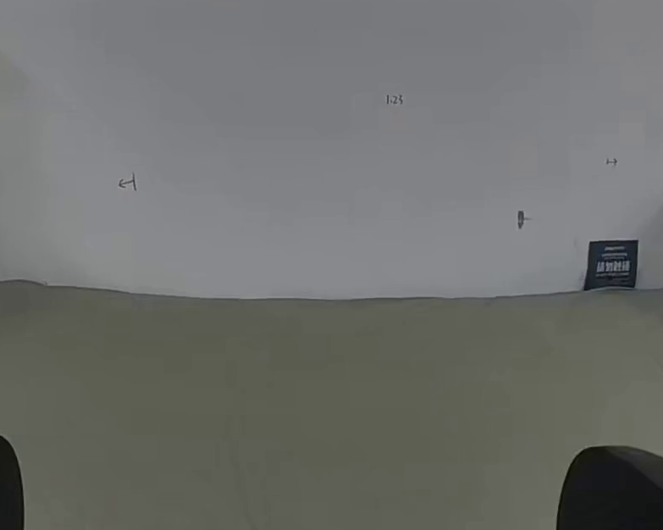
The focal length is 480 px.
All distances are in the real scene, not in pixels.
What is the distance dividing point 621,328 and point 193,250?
994mm

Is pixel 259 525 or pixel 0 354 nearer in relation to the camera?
pixel 259 525

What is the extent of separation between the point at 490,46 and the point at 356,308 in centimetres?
70.0

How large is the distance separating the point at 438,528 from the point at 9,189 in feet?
4.037

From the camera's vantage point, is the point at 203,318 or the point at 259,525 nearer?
the point at 259,525

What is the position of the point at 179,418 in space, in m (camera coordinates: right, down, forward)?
(-0.206, 0.215, 0.621)

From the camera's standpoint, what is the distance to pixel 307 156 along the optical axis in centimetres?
108.9

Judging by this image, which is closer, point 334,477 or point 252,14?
point 334,477

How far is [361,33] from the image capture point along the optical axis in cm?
101.6

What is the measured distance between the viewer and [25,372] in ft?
2.235

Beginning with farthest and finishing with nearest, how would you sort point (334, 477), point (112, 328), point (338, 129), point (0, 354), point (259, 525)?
point (338, 129), point (112, 328), point (0, 354), point (334, 477), point (259, 525)

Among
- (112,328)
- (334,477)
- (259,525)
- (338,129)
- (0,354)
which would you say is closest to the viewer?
(259,525)

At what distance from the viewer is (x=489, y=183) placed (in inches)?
44.65

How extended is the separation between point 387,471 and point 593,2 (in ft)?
3.967

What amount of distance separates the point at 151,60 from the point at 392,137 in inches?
23.63

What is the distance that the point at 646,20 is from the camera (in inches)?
40.64

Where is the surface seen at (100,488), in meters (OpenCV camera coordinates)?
(-0.254, 0.259, 0.466)

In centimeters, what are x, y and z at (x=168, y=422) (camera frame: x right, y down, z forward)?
(-21.8, 21.8, 60.8)

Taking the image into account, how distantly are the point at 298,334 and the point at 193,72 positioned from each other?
0.641 metres

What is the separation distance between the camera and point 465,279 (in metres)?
1.195

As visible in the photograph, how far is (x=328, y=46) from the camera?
3.347 feet

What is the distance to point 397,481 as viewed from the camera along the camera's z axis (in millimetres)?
525

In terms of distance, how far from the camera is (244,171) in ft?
3.577
